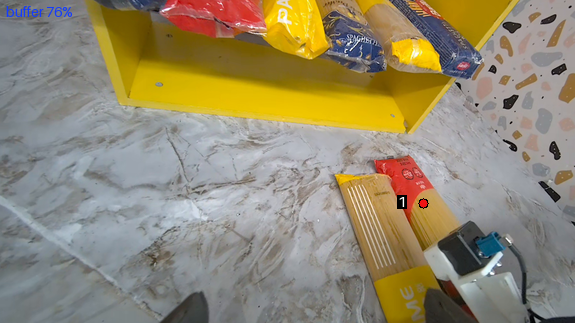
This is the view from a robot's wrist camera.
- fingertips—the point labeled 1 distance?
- 0.318 meters away.
